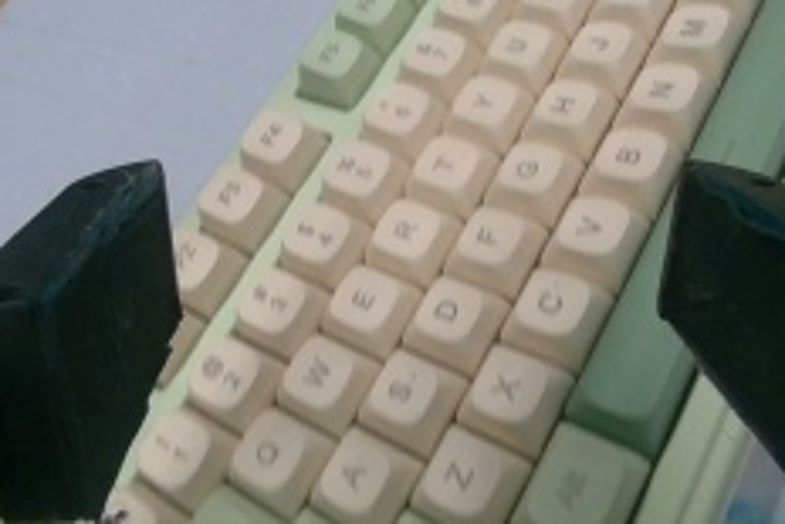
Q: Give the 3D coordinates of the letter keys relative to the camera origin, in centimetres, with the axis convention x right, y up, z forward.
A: (1.7, -0.3, 15.7)
